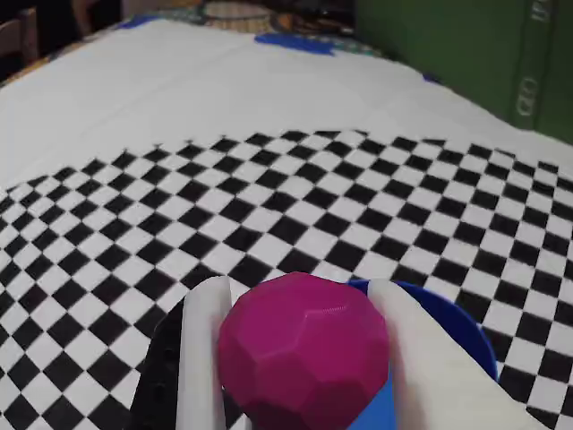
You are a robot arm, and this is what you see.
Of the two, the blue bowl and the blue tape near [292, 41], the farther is the blue tape.
